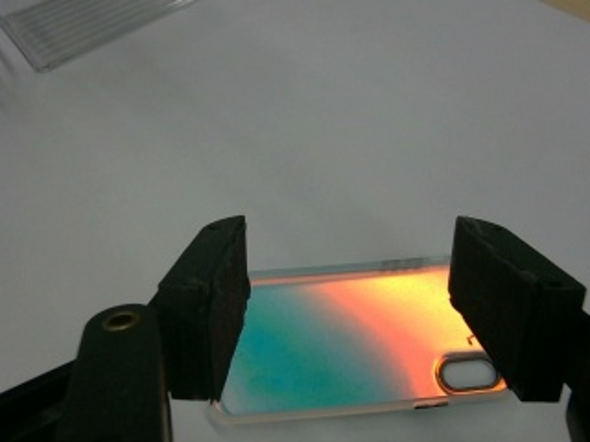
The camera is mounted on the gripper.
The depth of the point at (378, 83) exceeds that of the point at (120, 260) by 0.063 m.
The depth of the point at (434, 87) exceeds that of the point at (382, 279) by 0.076 m.
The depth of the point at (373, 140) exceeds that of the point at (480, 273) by 0.188 m.
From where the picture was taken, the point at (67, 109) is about 0.303 m away.
